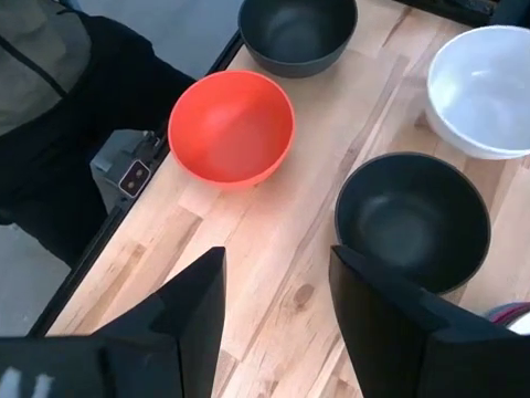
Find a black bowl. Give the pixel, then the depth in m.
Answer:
(413, 219), 0.408 m
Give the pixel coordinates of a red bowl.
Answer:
(232, 124)
